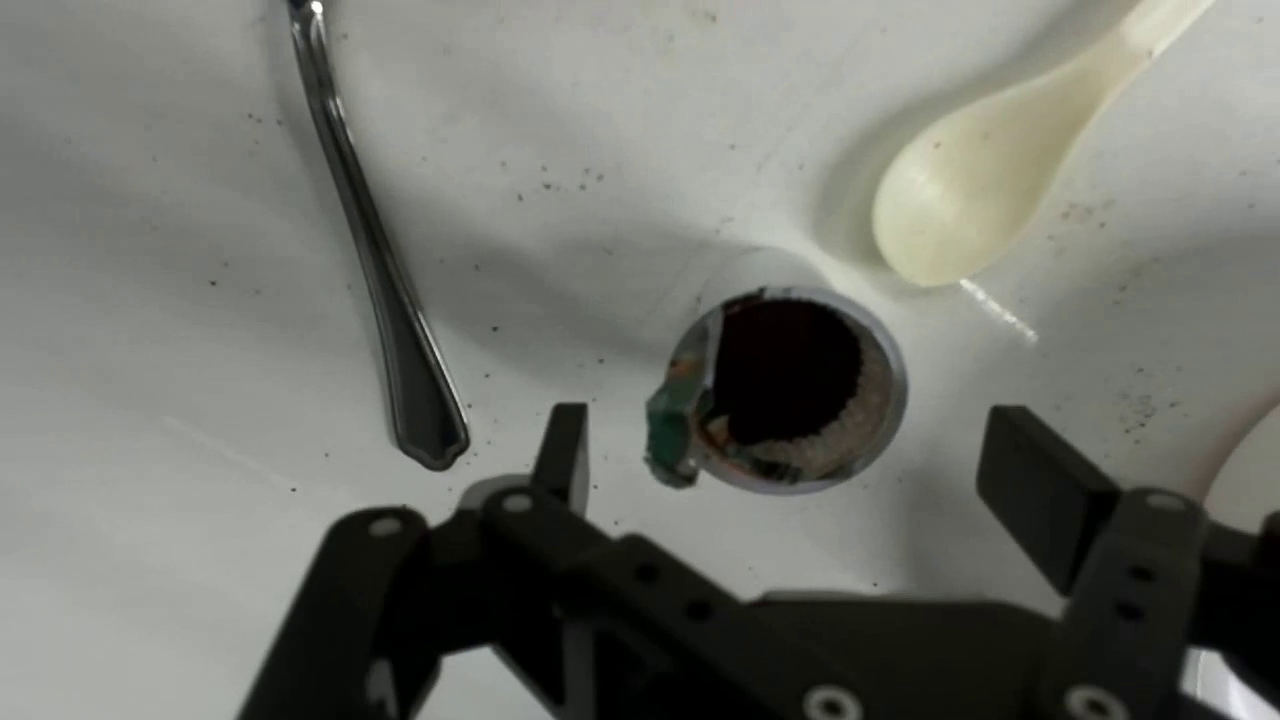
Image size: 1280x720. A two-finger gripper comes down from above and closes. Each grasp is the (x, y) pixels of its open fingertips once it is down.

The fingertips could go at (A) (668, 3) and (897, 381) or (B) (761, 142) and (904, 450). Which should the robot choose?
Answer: B

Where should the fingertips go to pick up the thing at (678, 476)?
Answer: [[608, 422], [958, 350]]

